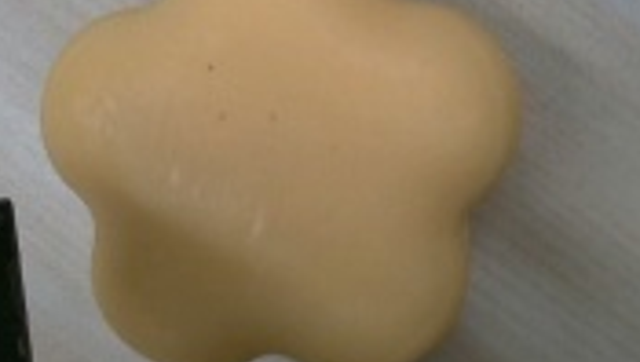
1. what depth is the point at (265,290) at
About 10.0 cm
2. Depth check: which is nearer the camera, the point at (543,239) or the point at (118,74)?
The point at (118,74)
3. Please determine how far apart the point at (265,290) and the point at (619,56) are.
About 6.8 cm
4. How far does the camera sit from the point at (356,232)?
About 9.7 cm
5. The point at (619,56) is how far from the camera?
About 12.4 cm
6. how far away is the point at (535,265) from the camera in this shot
About 12.8 cm
